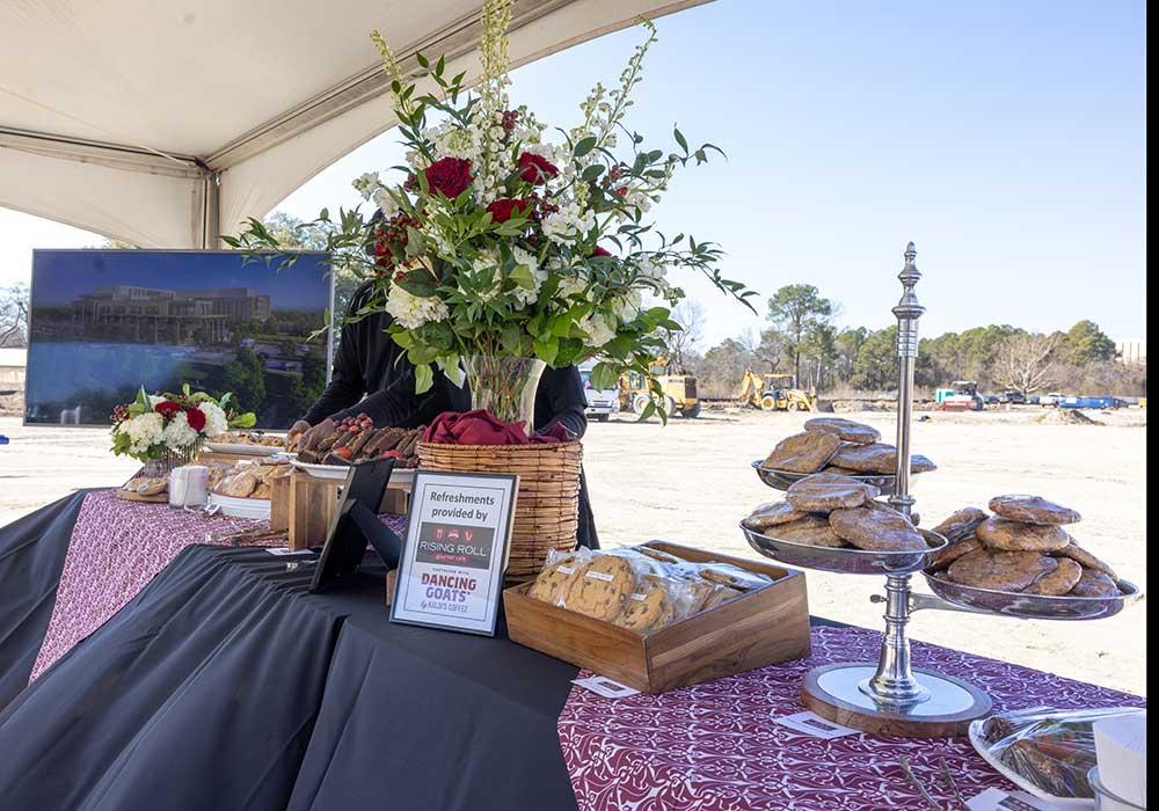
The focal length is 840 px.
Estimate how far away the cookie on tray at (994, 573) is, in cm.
75.7
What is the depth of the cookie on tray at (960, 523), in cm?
84.5
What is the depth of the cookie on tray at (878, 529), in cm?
78.5
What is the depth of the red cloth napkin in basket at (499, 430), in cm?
125.2
